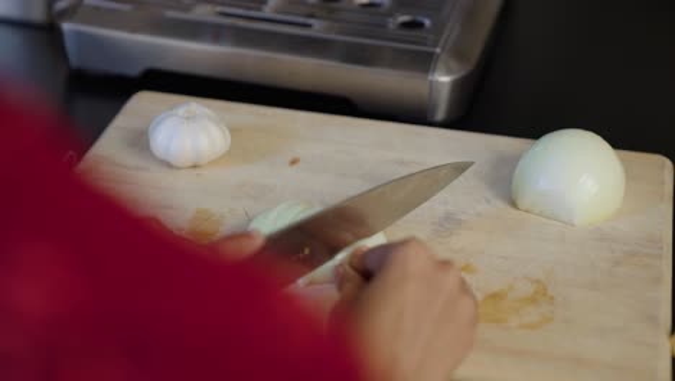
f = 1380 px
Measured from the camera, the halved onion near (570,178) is 1.06 m away.
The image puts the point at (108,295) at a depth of 0.57 m.
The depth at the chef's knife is 0.98 m.
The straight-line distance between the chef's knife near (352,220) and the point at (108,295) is 0.42 m.
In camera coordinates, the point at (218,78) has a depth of 1.25 m.
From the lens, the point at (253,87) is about 1.27 m away.
